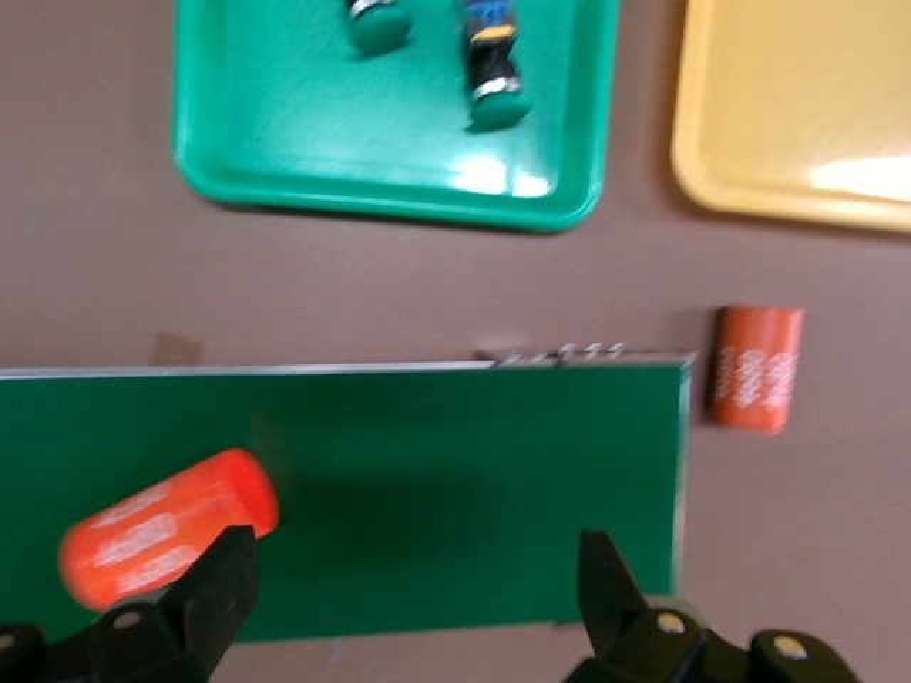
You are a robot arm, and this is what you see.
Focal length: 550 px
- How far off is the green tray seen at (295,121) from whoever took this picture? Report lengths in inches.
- about 13.3 in
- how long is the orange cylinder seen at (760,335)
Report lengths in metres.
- about 0.083 m
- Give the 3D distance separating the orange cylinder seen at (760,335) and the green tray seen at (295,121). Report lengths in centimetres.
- about 32.7 cm
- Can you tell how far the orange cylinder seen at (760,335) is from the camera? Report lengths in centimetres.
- about 36.0 cm
